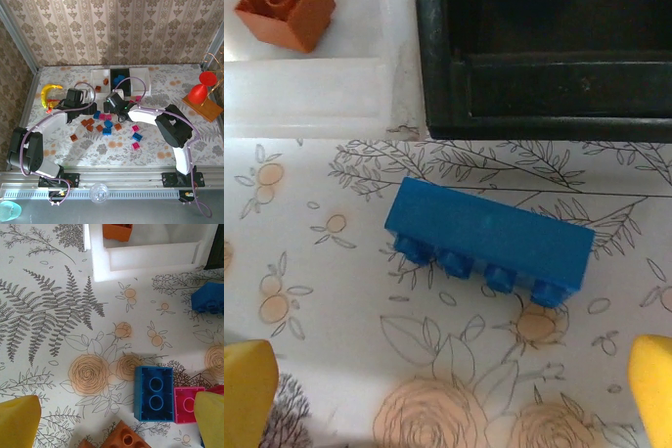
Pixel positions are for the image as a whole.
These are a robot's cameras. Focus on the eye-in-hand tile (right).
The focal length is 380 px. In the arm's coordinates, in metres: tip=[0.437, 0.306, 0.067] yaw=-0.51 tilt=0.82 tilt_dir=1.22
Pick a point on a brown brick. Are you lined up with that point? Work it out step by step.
Brown brick: pixel (285, 10)
Where the gripper would land if lowered vertically: (474, 358)
Offset right in the picture: about -0.077 m
Offset up in the picture: about 0.150 m
Picture right, in the arm's axes = (cos(yaw), sin(yaw)) = (cos(-0.51), sin(-0.51)) = (0.873, -0.488)
Picture up, in the arm's axes = (-sin(yaw), cos(yaw)) = (0.488, 0.873)
Move = offset right * picture right + offset up * picture up = -0.077 * (0.873, -0.488) + 0.150 * (0.488, 0.873) = (0.006, 0.169) m
Target = tip + move = (0.437, 0.306) + (0.006, 0.169) = (0.443, 0.475) m
Distance to move = sqrt(0.006^2 + 0.169^2) = 0.169 m
Lined up (within 0.02 m)? 0.169 >= 0.02, so no
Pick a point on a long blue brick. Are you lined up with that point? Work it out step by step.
Long blue brick: pixel (490, 240)
Where the gripper would land if lowered vertically: (474, 358)
Offset right in the picture: about 0.010 m
Offset up in the picture: about 0.034 m
Picture right, in the arm's axes = (cos(yaw), sin(yaw)) = (cos(-0.51), sin(-0.51)) = (0.873, -0.488)
Picture up, in the arm's axes = (-sin(yaw), cos(yaw)) = (0.488, 0.873)
Move = offset right * picture right + offset up * picture up = 0.010 * (0.873, -0.488) + 0.034 * (0.488, 0.873) = (0.025, 0.025) m
Target = tip + move = (0.437, 0.306) + (0.025, 0.025) = (0.462, 0.331) m
Distance to move = sqrt(0.025^2 + 0.025^2) = 0.035 m
Lined up (within 0.02 m)? 0.035 >= 0.02, so no
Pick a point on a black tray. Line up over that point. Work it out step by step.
Black tray: pixel (573, 92)
Where the gripper would land if lowered vertically: (474, 358)
Offset right in the picture: about 0.040 m
Offset up in the picture: about 0.078 m
Picture right, in the arm's axes = (cos(yaw), sin(yaw)) = (cos(-0.51), sin(-0.51)) = (0.873, -0.488)
Picture up, in the arm's axes = (-sin(yaw), cos(yaw)) = (0.488, 0.873)
Move = offset right * picture right + offset up * picture up = 0.040 * (0.873, -0.488) + 0.078 * (0.488, 0.873) = (0.073, 0.049) m
Target = tip + move = (0.437, 0.306) + (0.073, 0.049) = (0.510, 0.355) m
Distance to move = sqrt(0.073^2 + 0.049^2) = 0.088 m
Lined up already (within 0.02 m)? 0.088 >= 0.02, so no
